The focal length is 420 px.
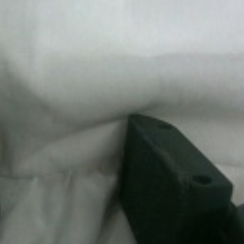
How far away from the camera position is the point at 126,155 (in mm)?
103

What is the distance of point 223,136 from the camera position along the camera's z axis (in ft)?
0.40

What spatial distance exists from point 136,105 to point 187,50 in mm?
26

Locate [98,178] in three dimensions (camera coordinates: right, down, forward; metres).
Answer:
(-0.006, 0.014, 0.105)

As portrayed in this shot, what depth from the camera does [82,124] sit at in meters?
0.11

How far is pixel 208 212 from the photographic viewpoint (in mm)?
77

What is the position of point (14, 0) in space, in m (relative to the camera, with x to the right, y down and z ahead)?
(-0.031, -0.035, 0.116)

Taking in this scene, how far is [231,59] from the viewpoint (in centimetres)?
12.5

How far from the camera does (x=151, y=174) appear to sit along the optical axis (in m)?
0.09

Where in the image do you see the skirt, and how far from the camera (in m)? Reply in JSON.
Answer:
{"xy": [151, 2], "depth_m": 0.132}

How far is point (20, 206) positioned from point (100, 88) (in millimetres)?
35

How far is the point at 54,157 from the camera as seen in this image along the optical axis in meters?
0.10

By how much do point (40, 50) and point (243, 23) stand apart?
67 mm

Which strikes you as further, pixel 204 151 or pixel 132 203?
pixel 204 151

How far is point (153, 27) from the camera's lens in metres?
0.13

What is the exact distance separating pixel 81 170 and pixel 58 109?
1.6cm
